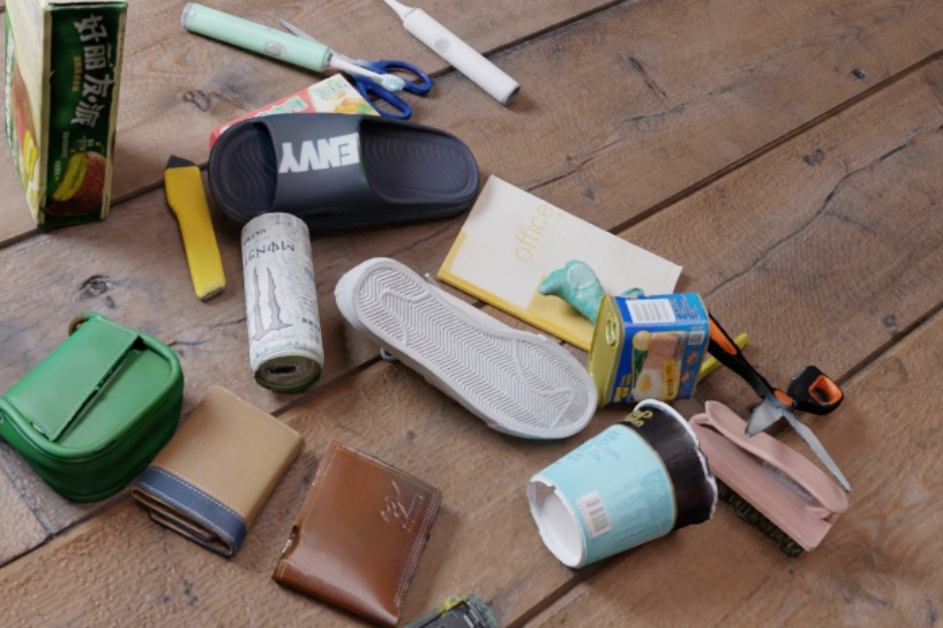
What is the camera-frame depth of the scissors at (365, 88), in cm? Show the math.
Edges: (282, 26), (431, 79)
Actual size across the line of sight ≈ 15.7 cm
Size in the image = √((431 - 282)² + (79 - 26)²) = 158 px
Focal length ≈ 1240 px
Depth = focal length · actual size / size in the image = 1240 · 15.7 / 158 = 123.2 cm
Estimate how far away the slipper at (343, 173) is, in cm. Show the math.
Edges: (207, 173), (480, 173)
Actual size across the line of sight ≈ 24.0 cm
Size in the image = 480 - 207 = 273 px
Depth = focal length · actual size / size in the image = 1240 · 24.0 / 273 = 109.0 cm
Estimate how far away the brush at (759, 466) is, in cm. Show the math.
Edges: (693, 415), (831, 527)
Actual size across the line of sight ≈ 15.0 cm
Size in the image = √((831 - 693)² + (527 - 415)²) = 178 px
Depth = focal length · actual size / size in the image = 1240 · 15.0 / 178 = 104.5 cm
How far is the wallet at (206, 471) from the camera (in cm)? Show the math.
Edges: (254, 405), (175, 532)
Actual size across the line of sight ≈ 11.2 cm
Size in the image = √((254 - 175)² + (532 - 405)²) = 150 px
Depth = focal length · actual size / size in the image = 1240 · 11.2 / 150 = 92.6 cm
